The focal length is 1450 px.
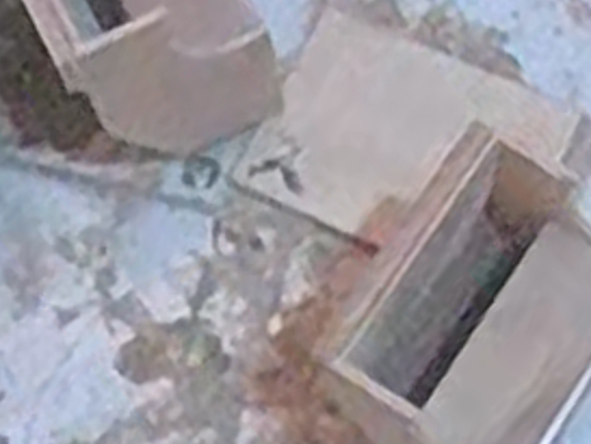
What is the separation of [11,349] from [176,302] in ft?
0.21

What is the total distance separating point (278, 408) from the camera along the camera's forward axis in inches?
21.99

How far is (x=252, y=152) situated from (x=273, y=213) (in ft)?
0.09

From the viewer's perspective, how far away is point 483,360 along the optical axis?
0.50 m

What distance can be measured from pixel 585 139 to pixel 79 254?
212 millimetres

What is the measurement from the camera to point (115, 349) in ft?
1.87

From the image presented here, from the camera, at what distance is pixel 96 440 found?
557 millimetres

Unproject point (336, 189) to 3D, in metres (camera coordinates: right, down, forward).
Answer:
(0.017, -0.013, 0.586)

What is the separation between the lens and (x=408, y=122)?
0.59m

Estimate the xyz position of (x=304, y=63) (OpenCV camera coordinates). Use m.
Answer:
(0.004, -0.066, 0.606)

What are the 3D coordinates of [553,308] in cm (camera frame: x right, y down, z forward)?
(8.8, 3.0, 49.5)

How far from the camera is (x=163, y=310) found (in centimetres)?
57.6

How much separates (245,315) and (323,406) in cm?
4.8

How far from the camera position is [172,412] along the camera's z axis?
56.1 cm

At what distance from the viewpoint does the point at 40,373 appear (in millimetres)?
567

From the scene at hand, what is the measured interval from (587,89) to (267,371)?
0.590 ft

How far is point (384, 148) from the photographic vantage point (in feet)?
1.92
